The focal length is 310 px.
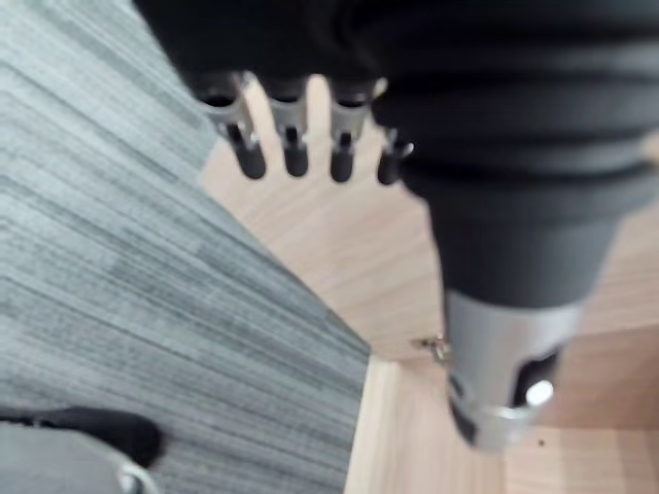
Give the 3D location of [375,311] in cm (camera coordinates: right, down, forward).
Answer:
(5.6, 8.4, 44.3)

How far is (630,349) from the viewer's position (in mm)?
308

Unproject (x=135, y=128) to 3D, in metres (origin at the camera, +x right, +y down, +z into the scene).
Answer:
(-0.289, -0.179, 0.447)

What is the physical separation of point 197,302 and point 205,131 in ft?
0.940

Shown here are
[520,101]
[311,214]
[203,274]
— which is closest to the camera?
[520,101]

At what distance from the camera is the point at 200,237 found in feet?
1.480

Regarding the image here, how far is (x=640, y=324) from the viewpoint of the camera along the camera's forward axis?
28.0 centimetres

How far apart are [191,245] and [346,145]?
1.208 ft

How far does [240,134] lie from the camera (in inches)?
5.25

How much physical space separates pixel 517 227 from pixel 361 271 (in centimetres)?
34.6

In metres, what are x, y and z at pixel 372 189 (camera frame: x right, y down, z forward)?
(0.035, -0.062, 0.301)

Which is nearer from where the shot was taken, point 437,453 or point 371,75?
point 371,75

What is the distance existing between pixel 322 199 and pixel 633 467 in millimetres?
652

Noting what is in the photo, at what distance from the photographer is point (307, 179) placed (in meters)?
0.330

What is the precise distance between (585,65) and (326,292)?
43.9cm

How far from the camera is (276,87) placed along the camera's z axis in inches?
4.11

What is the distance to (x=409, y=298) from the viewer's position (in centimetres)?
39.1

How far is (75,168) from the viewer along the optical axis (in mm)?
386

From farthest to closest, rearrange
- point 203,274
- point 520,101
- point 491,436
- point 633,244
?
point 203,274 > point 633,244 > point 491,436 > point 520,101

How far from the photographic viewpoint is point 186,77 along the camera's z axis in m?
0.082

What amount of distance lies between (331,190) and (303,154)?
16.2 cm

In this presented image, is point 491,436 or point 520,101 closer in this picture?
point 520,101

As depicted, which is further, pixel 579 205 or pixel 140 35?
pixel 140 35
